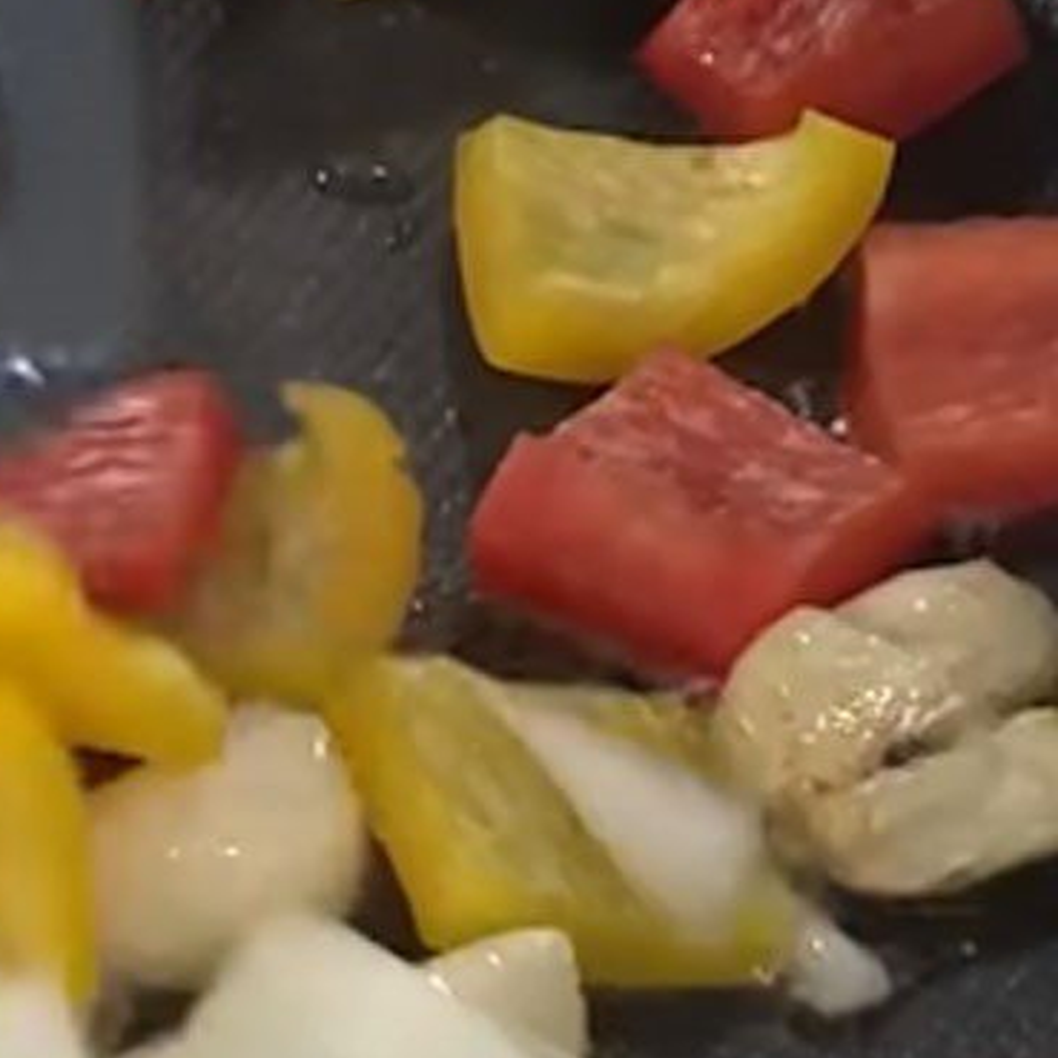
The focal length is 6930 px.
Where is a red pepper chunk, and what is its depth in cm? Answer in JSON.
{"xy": [686, 520], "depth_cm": 50.9}
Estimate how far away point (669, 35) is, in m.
0.554
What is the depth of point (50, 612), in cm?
47.4
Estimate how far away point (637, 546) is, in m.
0.507
